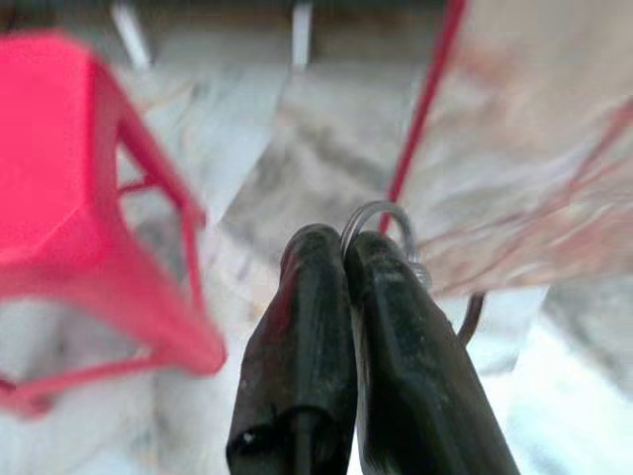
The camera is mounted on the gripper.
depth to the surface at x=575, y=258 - 45.6cm
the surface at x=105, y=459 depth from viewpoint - 63.3cm
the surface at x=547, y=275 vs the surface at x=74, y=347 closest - the surface at x=547, y=275
